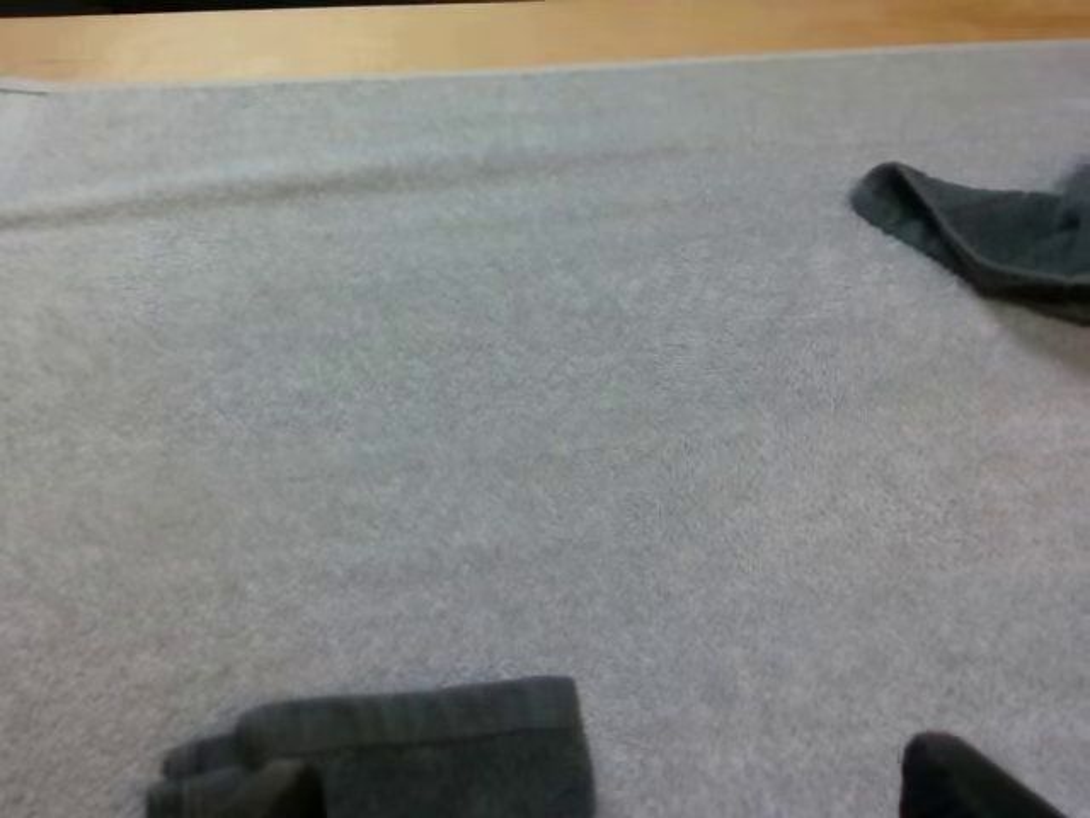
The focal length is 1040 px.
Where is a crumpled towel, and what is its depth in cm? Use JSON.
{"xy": [997, 239], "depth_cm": 39.7}
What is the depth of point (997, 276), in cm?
39.2
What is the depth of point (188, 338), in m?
0.363
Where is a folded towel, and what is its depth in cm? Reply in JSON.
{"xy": [428, 742], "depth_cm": 30.3}
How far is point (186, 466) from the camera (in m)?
0.346
